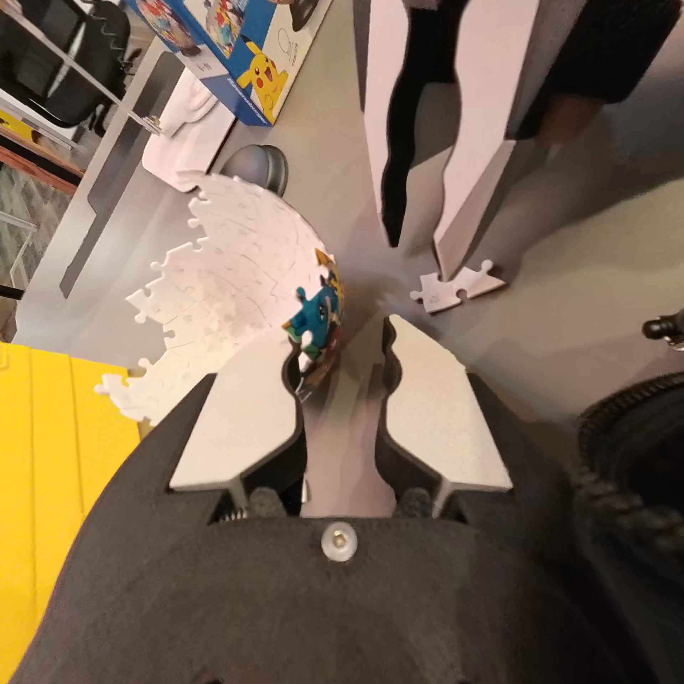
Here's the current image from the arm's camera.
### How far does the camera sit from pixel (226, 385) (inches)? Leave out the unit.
3.4

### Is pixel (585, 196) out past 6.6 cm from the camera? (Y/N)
Y

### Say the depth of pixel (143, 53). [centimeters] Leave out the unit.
248.9

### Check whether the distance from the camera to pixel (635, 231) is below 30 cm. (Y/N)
Y

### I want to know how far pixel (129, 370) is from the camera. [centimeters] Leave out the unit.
30.7

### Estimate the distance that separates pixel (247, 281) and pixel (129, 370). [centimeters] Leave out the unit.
21.8

